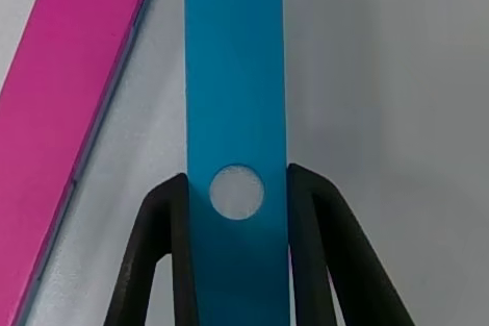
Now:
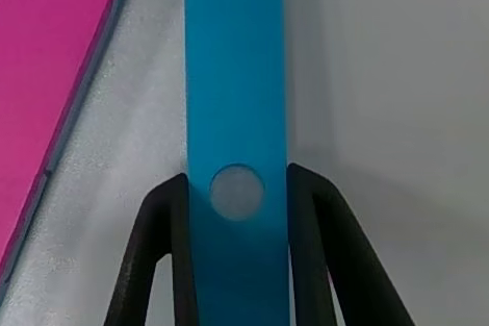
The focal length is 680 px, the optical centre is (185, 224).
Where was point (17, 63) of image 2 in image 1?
[47, 85]
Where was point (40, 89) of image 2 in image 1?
[67, 108]
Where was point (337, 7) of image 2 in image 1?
[329, 29]
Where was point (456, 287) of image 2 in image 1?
[443, 278]
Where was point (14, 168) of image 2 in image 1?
[45, 178]
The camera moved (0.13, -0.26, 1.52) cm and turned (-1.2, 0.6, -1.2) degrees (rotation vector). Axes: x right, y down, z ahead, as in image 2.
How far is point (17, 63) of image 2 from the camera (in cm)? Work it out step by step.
Match in image 1: (47, 85)
Lens distortion: small
With the camera's turn undone = (47, 85) rotated by (1.2, -0.6, 1.2) degrees = (42, 67)
Parallax in x = 42 - 17 = 25 px
Pixels from centre = 42 - 185 = -143 px
Depth = (focal length * move right - pixels from centre * move ahead) / parallax = (680 * 0.13 - (-143) * 1.52) / 25 = (88.4 - (-217.36)) / 25 = 305.76 / 25 = 12.2 cm
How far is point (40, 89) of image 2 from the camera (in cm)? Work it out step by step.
Match in image 1: (67, 108)
Lens distortion: small
With the camera's turn undone = (67, 108) rotated by (1.2, -0.6, 1.2) degrees = (62, 91)
Parallax in x = 62 - 40 = 22 px
Pixels from centre = 62 - 185 = -123 px
Depth = (focal length * move right - pixels from centre * move ahead) / parallax = (680 * 0.13 - (-123) * 1.52) / 22 = (88.4 - (-186.96)) / 22 = 275.36 / 22 = 12.5 cm
